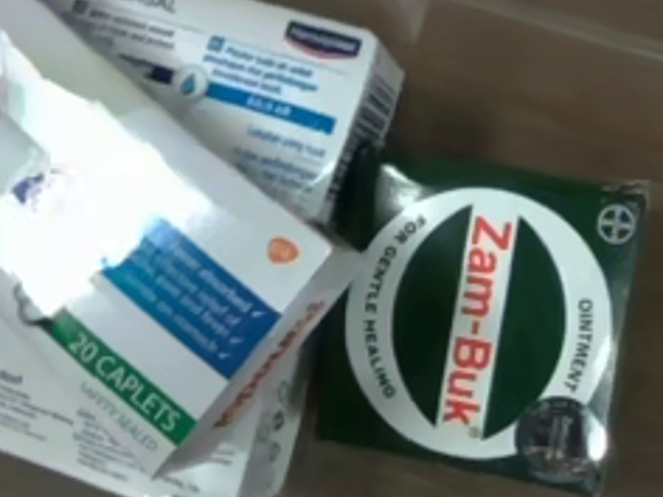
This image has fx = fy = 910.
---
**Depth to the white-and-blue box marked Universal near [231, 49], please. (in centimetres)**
~19.1 cm.

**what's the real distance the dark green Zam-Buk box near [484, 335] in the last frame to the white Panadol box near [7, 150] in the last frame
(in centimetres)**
~9.7 cm.

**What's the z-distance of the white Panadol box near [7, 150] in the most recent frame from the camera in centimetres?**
~16.8 cm.

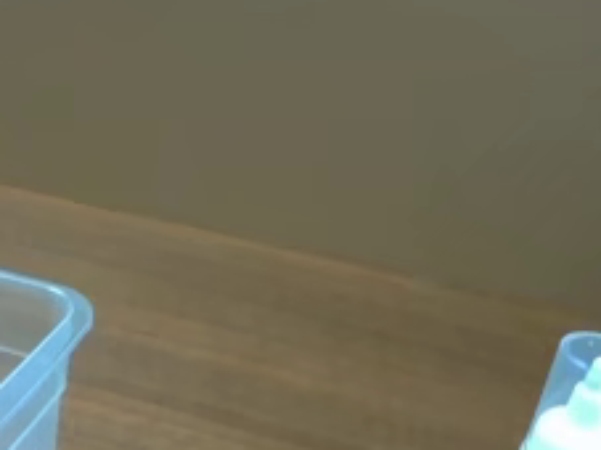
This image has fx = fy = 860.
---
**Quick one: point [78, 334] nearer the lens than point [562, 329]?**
Yes.

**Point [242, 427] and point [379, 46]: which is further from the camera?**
Point [379, 46].

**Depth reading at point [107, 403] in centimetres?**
~43.3 cm.

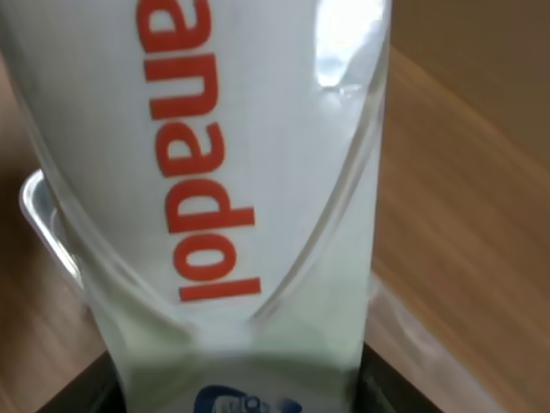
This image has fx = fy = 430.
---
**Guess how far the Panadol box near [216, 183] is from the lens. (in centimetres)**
~6.1 cm.

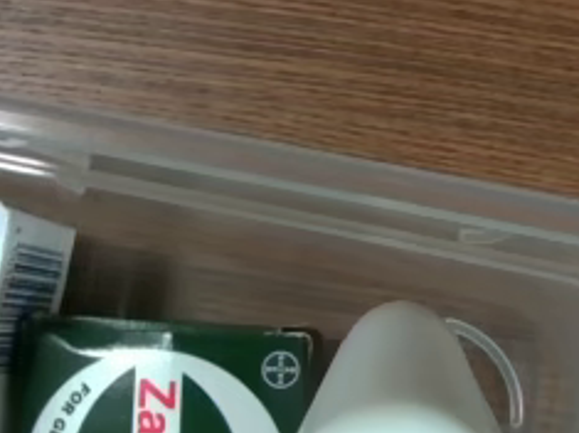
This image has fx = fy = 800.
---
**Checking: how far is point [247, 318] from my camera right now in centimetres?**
~19.9 cm.

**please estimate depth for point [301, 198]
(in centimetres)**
~20.2 cm.

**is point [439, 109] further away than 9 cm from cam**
Yes.

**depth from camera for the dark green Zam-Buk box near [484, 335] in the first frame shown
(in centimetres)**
~18.6 cm.

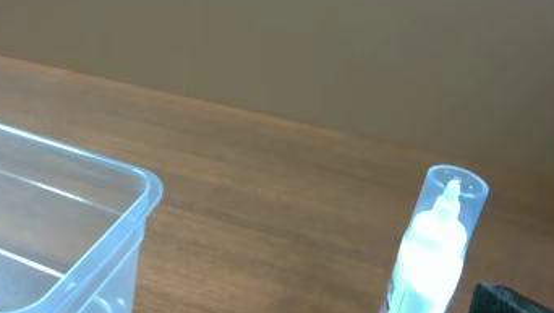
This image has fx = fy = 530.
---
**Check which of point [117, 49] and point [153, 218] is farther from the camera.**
Point [117, 49].

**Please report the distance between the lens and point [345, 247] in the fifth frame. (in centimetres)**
~44.2 cm.

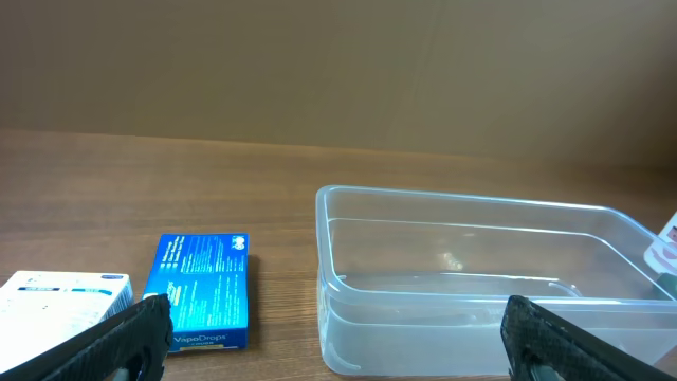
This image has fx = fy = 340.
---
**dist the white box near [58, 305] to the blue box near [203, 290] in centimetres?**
~9.2 cm.

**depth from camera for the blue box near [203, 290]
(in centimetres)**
~27.1 cm.

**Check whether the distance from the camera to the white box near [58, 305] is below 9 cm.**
No.

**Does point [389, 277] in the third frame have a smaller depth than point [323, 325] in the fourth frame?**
No.

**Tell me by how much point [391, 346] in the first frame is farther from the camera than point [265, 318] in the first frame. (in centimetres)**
~3.6 cm.

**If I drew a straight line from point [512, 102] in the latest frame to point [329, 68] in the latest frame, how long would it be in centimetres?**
~35.9 cm.

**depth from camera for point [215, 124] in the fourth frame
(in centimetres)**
~20.7 cm.

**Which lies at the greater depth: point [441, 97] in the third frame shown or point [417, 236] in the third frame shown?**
Point [441, 97] in the third frame shown.

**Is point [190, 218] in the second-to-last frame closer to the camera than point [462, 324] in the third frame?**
No.

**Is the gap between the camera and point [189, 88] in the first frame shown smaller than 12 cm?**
No.

